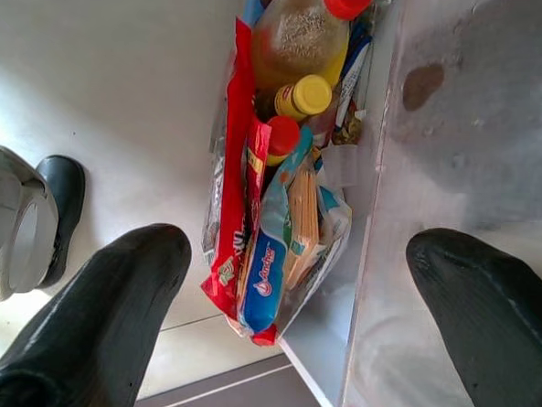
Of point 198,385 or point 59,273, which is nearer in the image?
point 59,273

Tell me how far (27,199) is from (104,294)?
26.3cm

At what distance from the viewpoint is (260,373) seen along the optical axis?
0.732 m

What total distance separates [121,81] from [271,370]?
1.943 feet

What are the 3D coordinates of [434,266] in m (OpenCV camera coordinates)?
(0.040, 0.015, 0.089)

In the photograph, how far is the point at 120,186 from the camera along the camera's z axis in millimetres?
570

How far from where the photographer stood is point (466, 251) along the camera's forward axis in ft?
0.263

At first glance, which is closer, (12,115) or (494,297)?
(494,297)

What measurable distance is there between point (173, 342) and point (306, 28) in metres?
0.585

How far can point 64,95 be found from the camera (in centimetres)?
51.3

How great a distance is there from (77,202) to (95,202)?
0.084ft

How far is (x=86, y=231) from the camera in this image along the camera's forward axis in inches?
22.72

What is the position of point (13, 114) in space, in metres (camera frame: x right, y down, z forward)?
(-0.356, -0.122, 0.500)

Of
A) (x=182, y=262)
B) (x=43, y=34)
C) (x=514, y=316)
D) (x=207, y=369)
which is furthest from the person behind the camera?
(x=207, y=369)

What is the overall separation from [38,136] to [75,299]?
1.823 feet

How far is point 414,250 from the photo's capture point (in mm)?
99

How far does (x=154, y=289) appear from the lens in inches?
3.10

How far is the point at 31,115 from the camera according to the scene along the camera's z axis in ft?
1.663

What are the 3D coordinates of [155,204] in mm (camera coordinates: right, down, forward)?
(-188, 2, 595)

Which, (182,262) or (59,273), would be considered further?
(59,273)

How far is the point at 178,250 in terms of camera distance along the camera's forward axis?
9.6 centimetres

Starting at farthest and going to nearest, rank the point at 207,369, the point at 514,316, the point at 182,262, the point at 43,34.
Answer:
1. the point at 207,369
2. the point at 43,34
3. the point at 182,262
4. the point at 514,316

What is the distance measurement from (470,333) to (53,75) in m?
0.585
